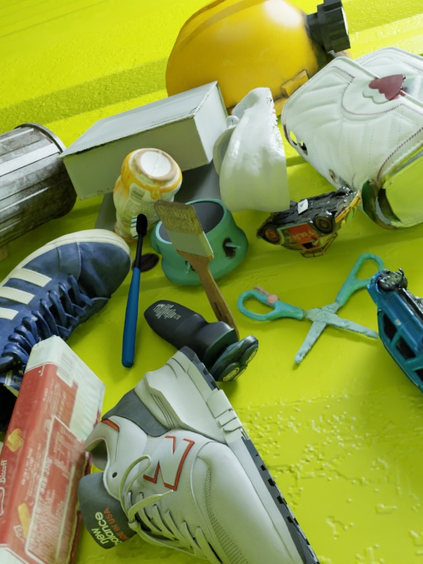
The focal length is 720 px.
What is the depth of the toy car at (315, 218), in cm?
65.4
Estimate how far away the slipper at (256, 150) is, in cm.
73.6
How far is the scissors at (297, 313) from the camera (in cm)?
61.5
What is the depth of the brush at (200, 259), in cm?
58.2
